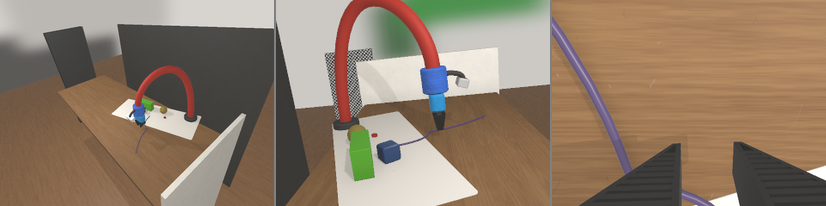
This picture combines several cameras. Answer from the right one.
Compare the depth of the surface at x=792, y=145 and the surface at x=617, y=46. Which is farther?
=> the surface at x=792, y=145
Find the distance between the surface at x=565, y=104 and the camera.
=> 13.9 centimeters
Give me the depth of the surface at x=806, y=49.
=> 13.6 centimeters
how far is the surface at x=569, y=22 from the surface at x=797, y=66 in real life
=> 11.7 centimeters
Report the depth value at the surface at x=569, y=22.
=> 12.5 centimeters
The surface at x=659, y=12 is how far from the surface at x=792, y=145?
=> 10.5 centimeters
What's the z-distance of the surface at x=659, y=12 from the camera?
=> 12.6 centimeters
